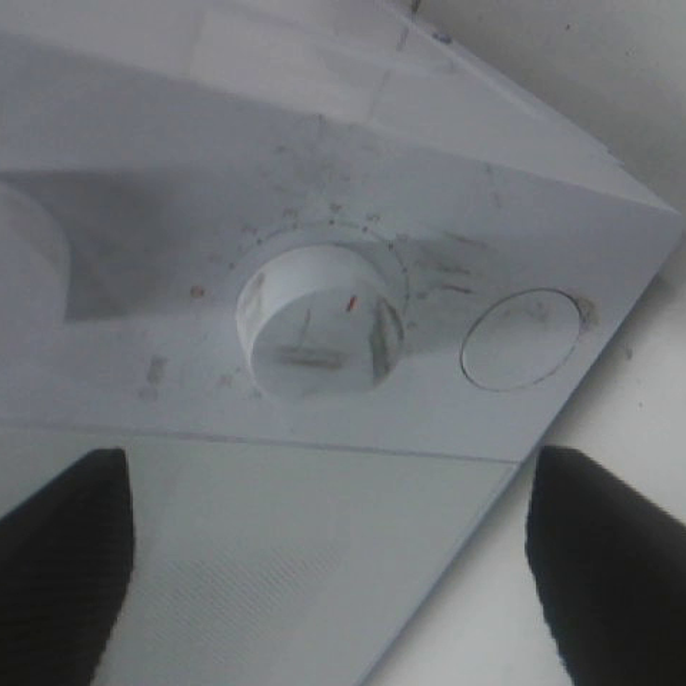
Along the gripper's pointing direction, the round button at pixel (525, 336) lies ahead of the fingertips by 7.8 cm.
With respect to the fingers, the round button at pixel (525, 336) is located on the right.
